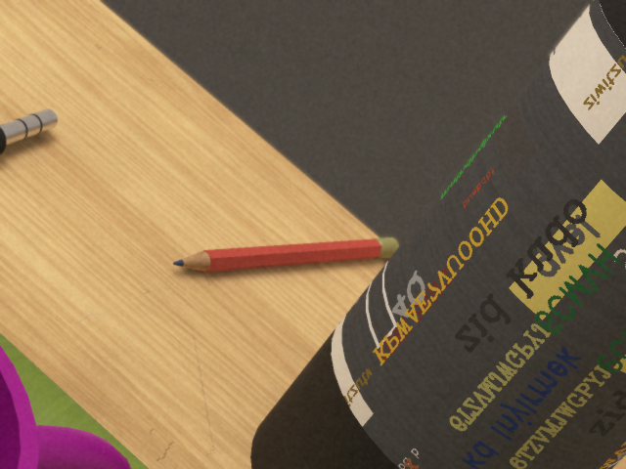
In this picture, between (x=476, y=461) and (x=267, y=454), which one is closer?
(x=476, y=461)

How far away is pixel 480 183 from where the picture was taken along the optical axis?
338 millimetres

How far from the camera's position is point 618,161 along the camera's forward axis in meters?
0.310

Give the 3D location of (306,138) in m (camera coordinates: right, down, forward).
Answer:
(-0.011, -0.173, 2.654)

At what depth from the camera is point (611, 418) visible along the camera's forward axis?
0.338m

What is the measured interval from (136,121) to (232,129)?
0.147ft

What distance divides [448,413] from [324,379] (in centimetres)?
4.0

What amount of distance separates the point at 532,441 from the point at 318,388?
59 millimetres

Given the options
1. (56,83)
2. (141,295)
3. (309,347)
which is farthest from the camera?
(56,83)

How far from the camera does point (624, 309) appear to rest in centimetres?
31.9

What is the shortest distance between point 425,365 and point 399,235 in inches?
87.81

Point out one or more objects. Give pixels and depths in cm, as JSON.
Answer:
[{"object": "pencil", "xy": [289, 254], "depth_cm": 46.7}]

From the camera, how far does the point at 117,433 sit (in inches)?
14.49

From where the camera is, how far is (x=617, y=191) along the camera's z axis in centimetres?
31.1

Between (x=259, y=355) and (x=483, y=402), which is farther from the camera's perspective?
(x=259, y=355)

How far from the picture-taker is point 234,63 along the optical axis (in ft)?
8.915

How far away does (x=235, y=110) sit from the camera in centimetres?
257.8

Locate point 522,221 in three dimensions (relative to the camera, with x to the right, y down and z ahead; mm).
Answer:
(46, -3, 325)
